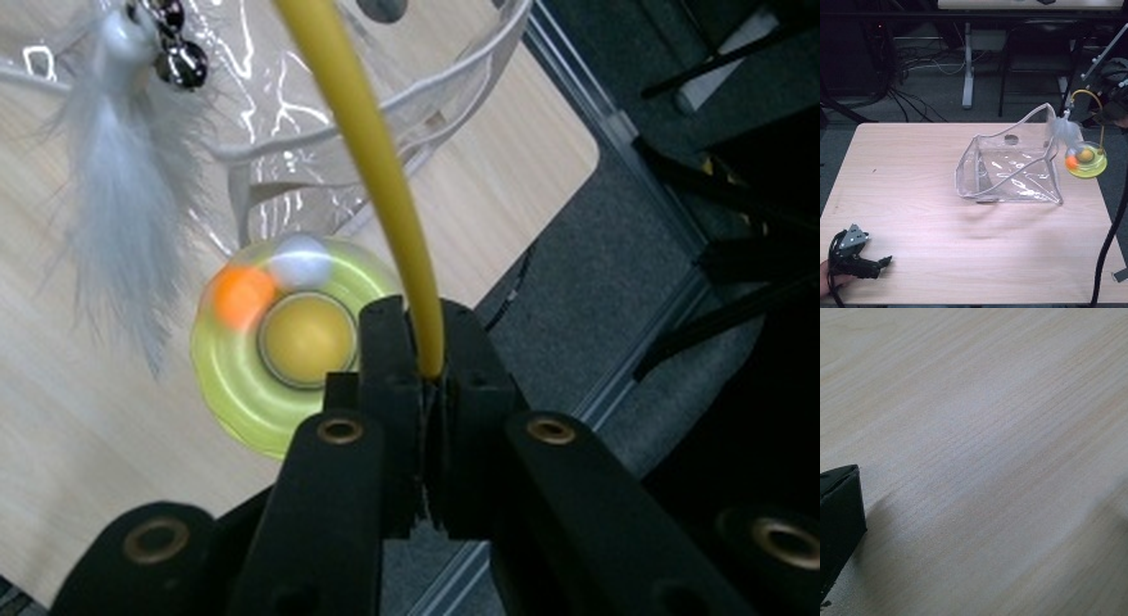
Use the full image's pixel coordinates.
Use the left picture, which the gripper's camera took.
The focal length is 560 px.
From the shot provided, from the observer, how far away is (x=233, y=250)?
1.377 feet

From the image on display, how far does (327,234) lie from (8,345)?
0.240 m

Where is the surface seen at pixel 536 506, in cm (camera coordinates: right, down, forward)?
(1.4, 2.2, 6.2)

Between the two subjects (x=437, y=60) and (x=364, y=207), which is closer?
(x=364, y=207)

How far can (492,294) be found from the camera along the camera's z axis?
4.086 ft

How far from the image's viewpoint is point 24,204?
36.5 cm

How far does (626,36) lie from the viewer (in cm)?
138.8

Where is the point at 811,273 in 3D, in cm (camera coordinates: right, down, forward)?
(82.3, -7.1, 121.5)

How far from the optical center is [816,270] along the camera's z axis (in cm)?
120.6

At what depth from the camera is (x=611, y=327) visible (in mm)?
1364

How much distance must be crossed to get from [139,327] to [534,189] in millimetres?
363

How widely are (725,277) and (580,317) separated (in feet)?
1.356

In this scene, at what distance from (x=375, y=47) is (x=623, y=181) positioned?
41.93 inches

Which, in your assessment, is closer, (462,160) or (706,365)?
(462,160)

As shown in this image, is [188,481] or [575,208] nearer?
[188,481]

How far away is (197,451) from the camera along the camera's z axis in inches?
16.09

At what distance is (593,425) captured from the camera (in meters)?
1.342
